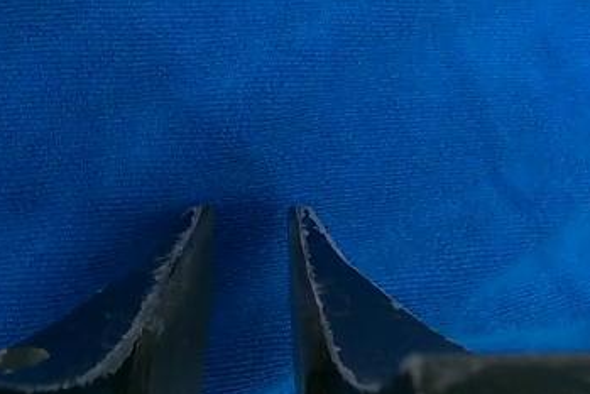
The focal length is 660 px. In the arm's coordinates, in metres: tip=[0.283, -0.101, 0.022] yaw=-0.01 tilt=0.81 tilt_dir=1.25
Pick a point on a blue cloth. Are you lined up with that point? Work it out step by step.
Blue cloth: pixel (538, 105)
Going straight down, the gripper lands at: (241, 210)
Offset right in the image ≈ 0.086 m
Offset up in the image ≈ 0.024 m
Image right, in the arm's axes = (cos(yaw), sin(yaw)) = (cos(-0.01), sin(-0.01)) = (1.000, -0.010)
Image up, in the arm's axes = (-sin(yaw), cos(yaw)) = (0.010, 1.000)
Move = offset right * image right + offset up * image up = 0.086 * (1.000, -0.010) + 0.024 * (0.010, 1.000) = (0.086, 0.023) m
Target = tip + move = (0.283, -0.101) + (0.086, 0.023) = (0.369, -0.078) m
Length of the move = sqrt(0.086^2 + 0.023^2) = 0.089 m
Lined up (within 0.02 m)? 0.089 >= 0.02, so no
